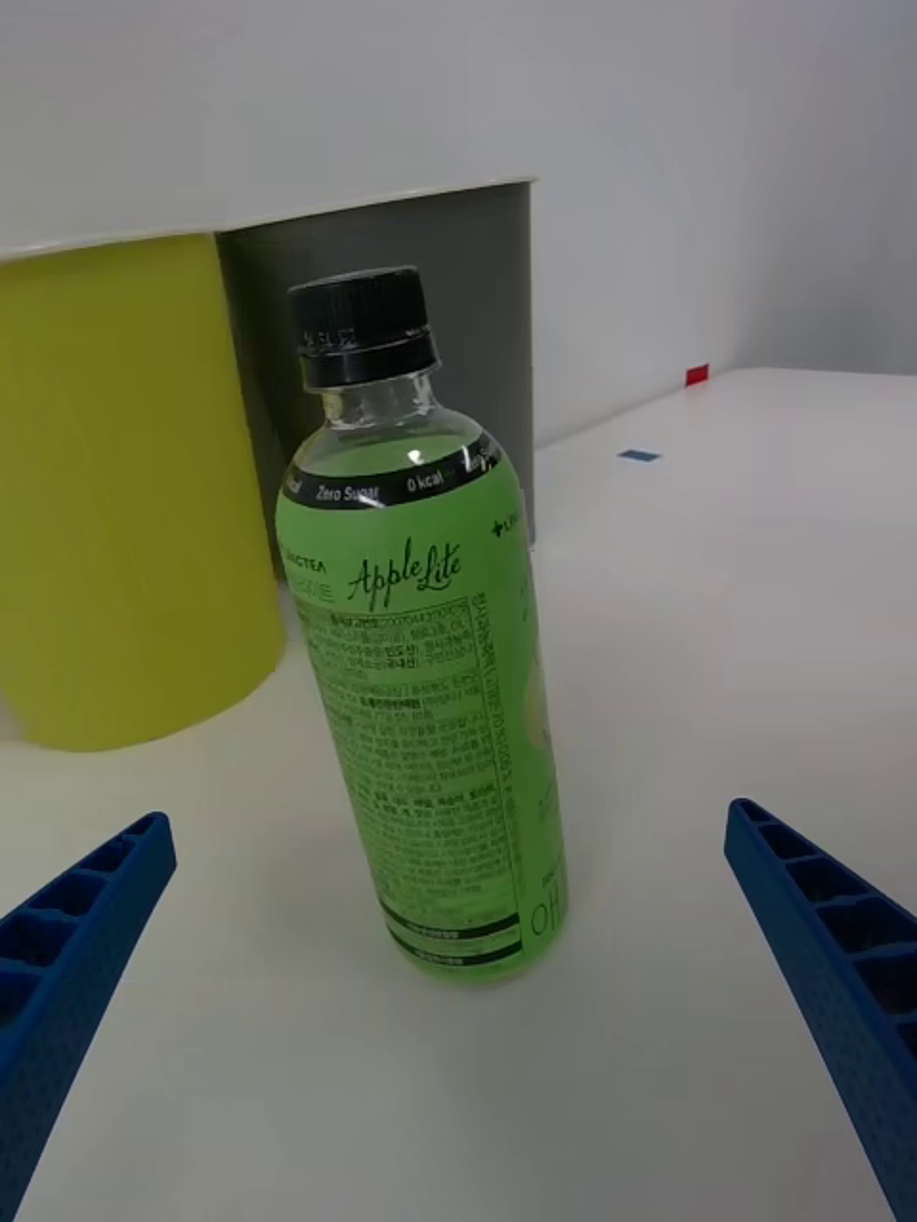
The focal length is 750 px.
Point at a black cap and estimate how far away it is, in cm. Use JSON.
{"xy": [377, 325], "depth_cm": 16.0}
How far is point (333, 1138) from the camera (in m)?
0.20
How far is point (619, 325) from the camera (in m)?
0.75
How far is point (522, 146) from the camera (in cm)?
62.4
